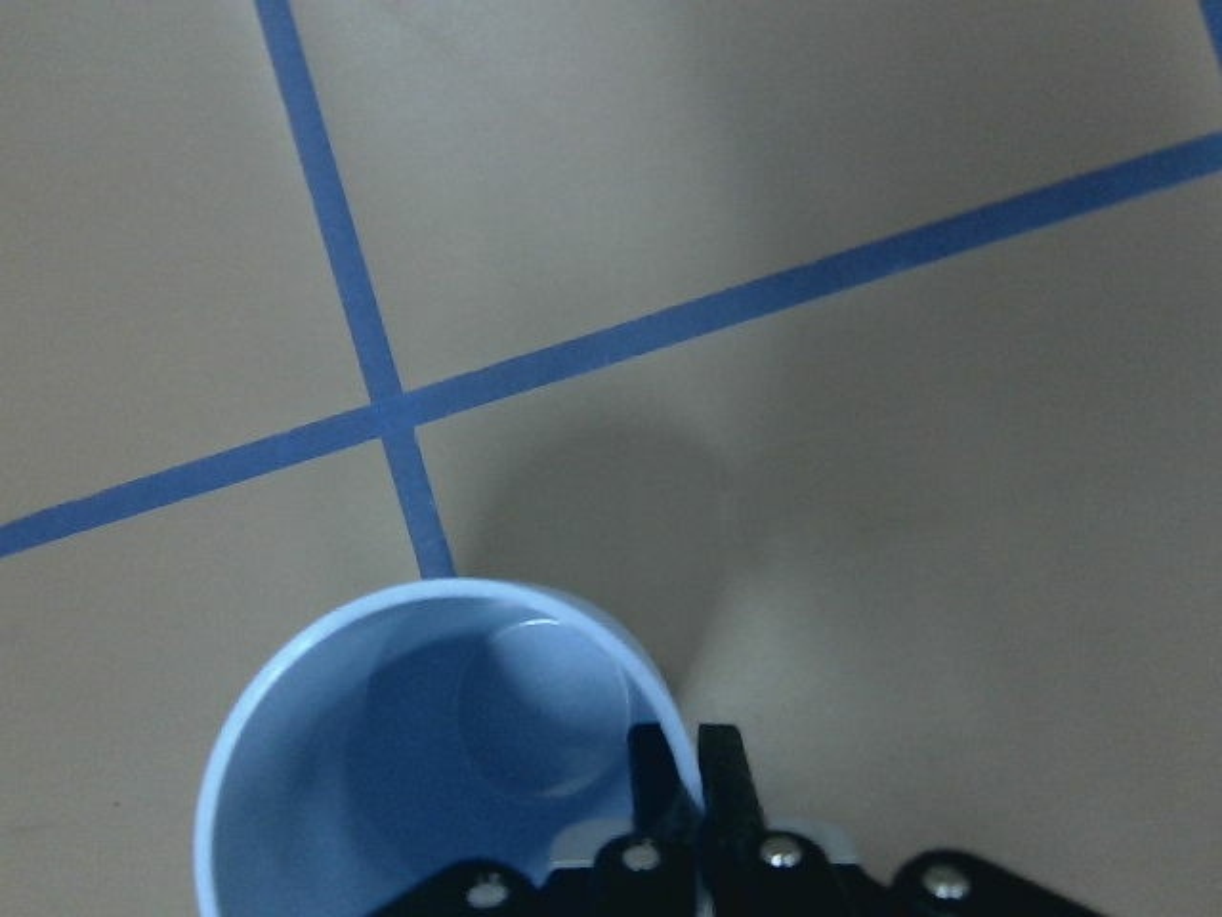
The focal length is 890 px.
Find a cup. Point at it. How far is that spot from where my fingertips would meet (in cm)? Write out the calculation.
Where the fingertips would meet: at (684, 779), depth ≈ 16.0 cm
Cup: at (443, 721), depth ≈ 22.1 cm
Ahead = object depth - fingertip depth = 22.1 - 16.0 = 6.1 cm
Right of the fingertips ≈ -5.5 cm
Down from the fingertips ≈ 0.7 cm
Distance = sqrt(ahead^2 + right^2 + down^2) = sqrt(6.1^2 + (-5.5)^2 + 0.7^2) = 8.2 cm
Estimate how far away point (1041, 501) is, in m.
0.232
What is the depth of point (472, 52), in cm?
24.7
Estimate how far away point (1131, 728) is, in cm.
23.0
